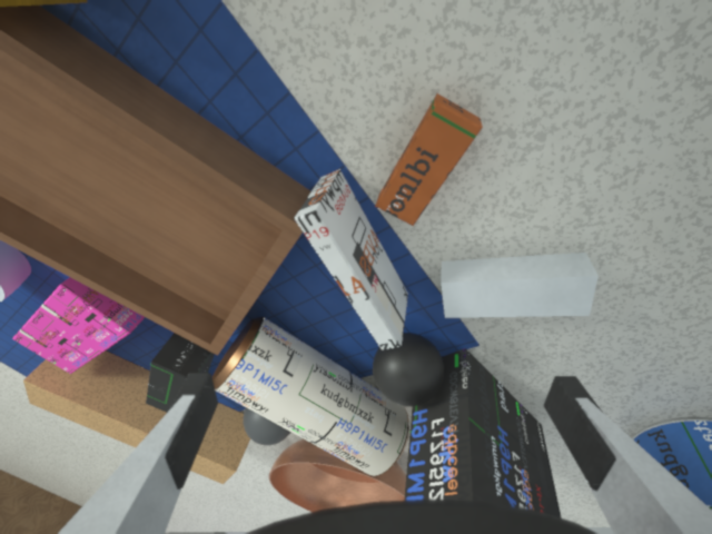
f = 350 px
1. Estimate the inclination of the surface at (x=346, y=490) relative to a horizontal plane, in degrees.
48
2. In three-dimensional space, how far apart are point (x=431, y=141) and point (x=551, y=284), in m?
0.09
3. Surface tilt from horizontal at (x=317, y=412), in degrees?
43
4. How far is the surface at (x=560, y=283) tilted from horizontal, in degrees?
2
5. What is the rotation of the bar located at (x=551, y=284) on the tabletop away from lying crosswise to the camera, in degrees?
14
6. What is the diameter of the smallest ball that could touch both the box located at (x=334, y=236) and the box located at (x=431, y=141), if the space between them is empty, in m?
0.01
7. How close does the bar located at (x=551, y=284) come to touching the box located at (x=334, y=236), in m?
0.02
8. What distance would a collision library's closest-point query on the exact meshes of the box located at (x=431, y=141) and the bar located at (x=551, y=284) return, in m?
0.03
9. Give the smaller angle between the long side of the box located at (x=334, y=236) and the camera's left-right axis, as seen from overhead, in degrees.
62
